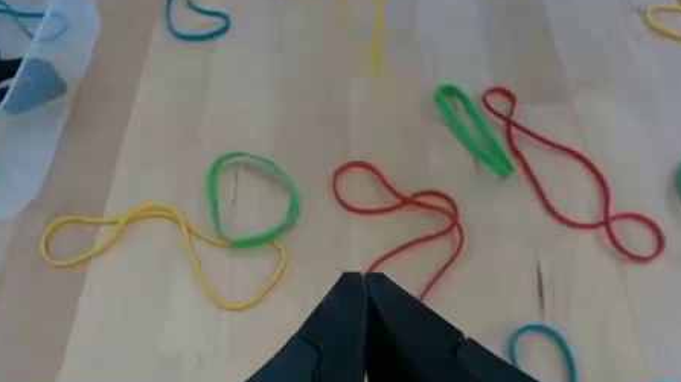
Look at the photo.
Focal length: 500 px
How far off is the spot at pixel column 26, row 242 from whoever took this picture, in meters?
Approximately 0.259 meters
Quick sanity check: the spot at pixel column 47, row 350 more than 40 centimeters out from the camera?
Nope
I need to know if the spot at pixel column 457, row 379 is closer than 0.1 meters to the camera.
Yep
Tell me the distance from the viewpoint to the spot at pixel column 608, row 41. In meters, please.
Approximately 0.352 meters
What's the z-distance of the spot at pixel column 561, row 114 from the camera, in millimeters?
Approximately 317 millimeters
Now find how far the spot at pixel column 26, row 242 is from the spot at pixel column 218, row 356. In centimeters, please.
Approximately 12.9 centimeters
